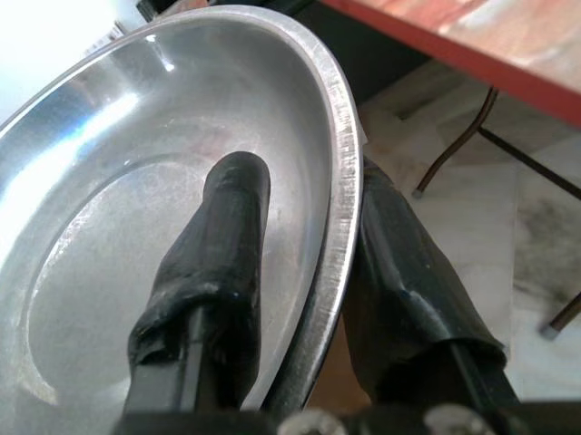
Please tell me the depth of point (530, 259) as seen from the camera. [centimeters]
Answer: The camera is 83.9 centimeters from point (530, 259).
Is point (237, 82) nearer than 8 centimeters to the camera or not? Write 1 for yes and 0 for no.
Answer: 0
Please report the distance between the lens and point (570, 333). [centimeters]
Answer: 73.1 centimeters from the camera.
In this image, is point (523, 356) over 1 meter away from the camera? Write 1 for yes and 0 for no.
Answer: 0
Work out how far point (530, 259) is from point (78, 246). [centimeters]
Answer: I'd say 94.5 centimeters.
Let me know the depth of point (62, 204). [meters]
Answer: 0.182 meters from the camera.
